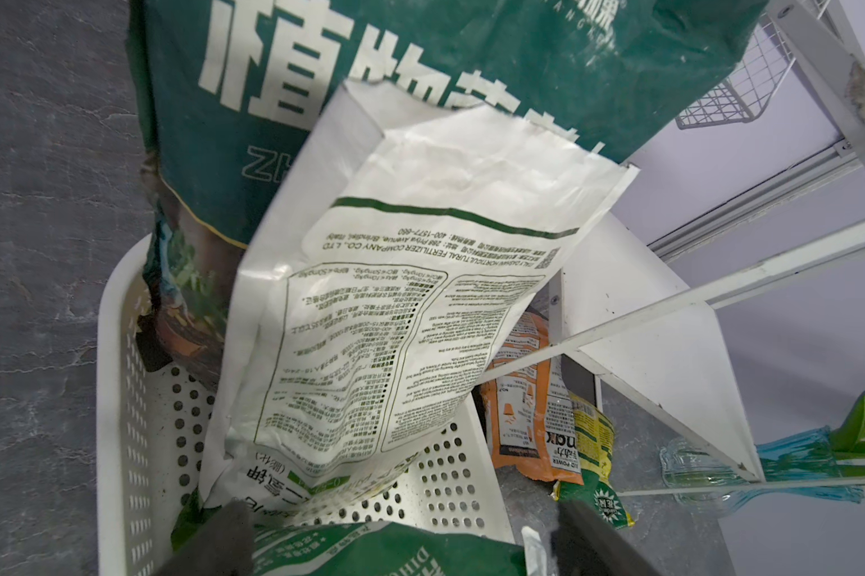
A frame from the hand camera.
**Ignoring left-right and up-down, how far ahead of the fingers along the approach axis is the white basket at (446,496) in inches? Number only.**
6.1

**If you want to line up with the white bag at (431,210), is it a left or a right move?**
right

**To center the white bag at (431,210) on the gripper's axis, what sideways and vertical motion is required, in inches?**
right: 0.4; up: 2.2

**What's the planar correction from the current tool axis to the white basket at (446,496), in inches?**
right: 1.5; down: 7.6

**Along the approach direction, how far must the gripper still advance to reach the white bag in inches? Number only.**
2.8

